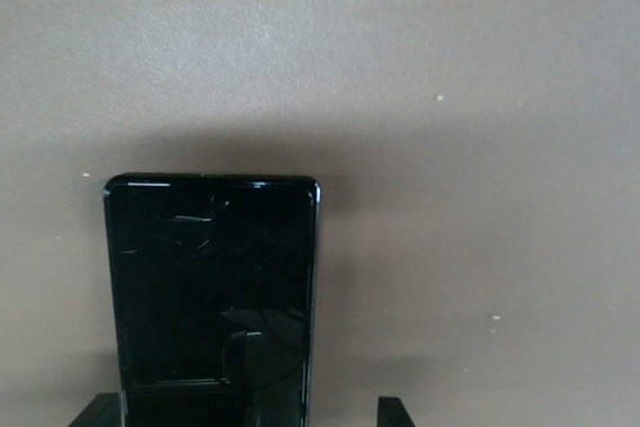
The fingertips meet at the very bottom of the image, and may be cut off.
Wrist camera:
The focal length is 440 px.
Checking alignment with the phone located at x=215, y=314: does the arm go left or right? Answer in a sentence.
Answer:
The side of the gripper that the phone located at x=215, y=314 is on is the left.
